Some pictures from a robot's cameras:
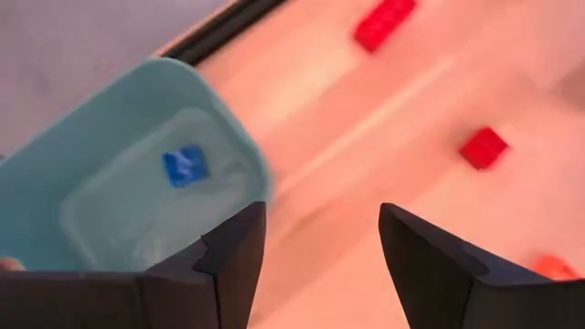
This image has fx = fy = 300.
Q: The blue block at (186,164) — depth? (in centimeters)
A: about 26.9 centimetres
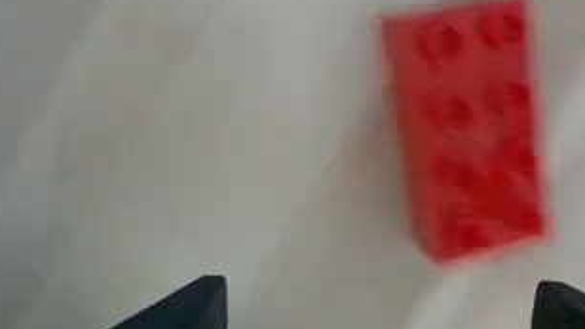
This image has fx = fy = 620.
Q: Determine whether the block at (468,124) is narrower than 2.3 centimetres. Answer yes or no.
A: no
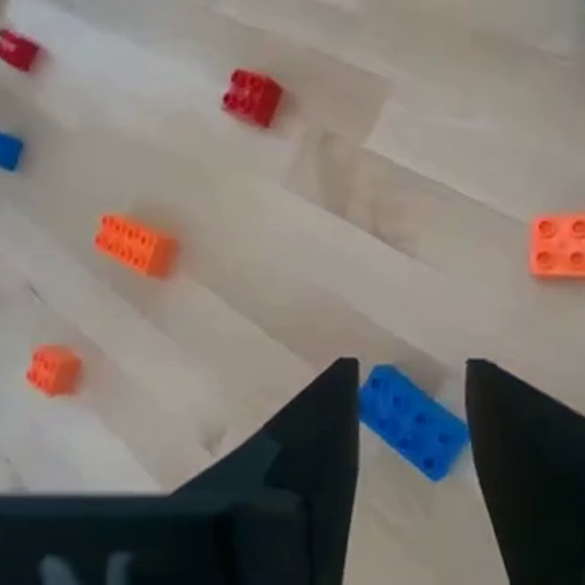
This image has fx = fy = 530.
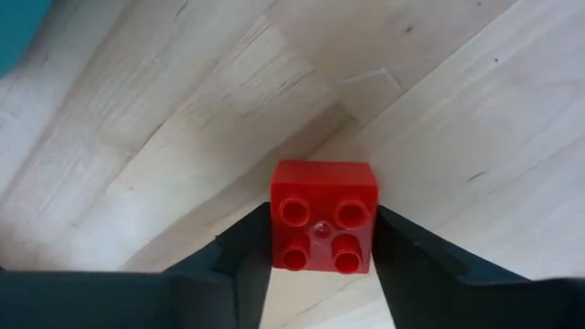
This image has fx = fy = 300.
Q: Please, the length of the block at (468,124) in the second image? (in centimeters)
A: about 6.2 centimetres
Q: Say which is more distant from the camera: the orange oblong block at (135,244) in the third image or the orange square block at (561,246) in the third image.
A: the orange oblong block
